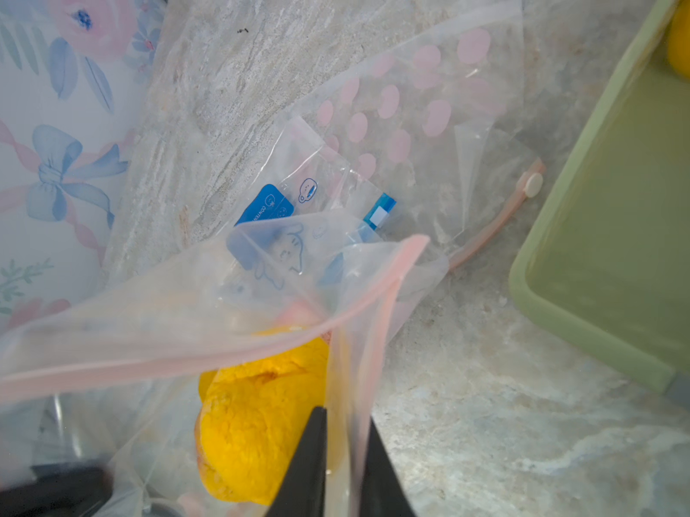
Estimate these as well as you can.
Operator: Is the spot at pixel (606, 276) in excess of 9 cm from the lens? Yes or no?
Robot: yes
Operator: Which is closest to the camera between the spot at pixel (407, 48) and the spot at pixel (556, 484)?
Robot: Should be the spot at pixel (556, 484).
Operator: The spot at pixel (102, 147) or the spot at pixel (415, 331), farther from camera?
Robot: The spot at pixel (102, 147) is the more distant one.
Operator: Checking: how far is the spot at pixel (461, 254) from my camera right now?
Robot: About 23.3 cm from the camera.
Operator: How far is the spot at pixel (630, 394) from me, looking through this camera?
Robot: Approximately 17.9 cm.
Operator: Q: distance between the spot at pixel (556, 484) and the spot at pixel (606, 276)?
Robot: 13.0 cm
